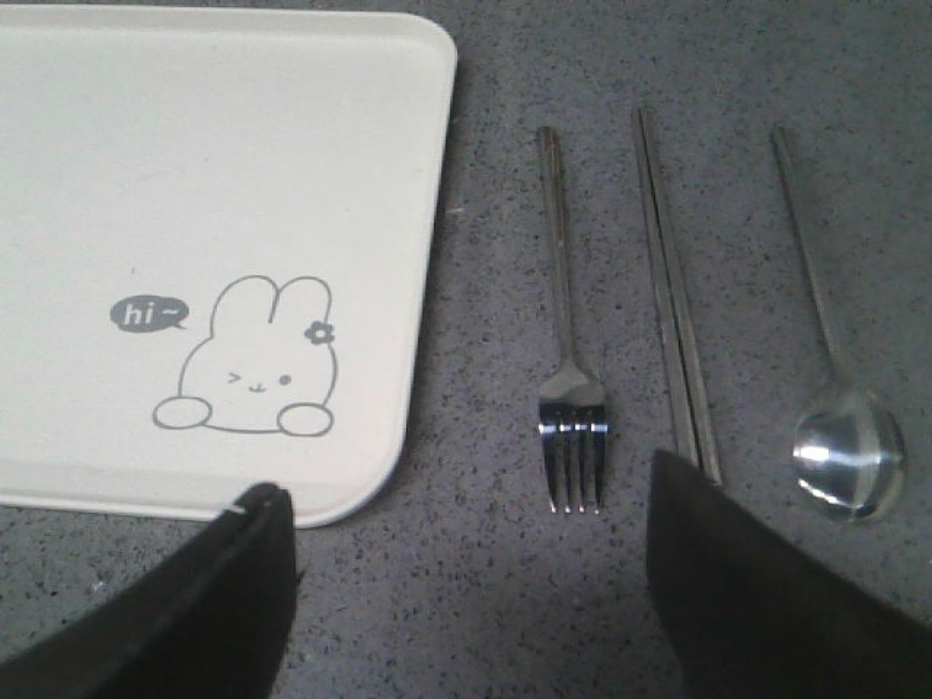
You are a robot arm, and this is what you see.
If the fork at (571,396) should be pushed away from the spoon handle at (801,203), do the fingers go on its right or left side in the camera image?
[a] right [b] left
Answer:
[a] right
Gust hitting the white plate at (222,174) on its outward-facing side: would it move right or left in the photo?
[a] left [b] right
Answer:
[b] right
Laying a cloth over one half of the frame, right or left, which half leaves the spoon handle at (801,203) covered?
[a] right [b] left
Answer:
[a] right
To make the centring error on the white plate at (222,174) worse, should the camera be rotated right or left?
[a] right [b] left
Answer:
[a] right
